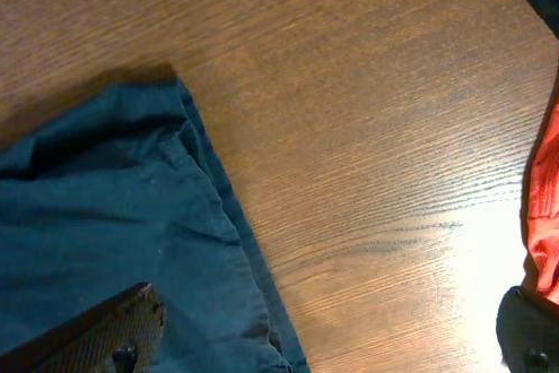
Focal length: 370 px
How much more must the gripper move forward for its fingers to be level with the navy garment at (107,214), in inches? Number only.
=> 5.9
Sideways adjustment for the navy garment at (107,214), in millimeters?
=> left: 158
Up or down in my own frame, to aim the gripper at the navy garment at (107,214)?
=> down
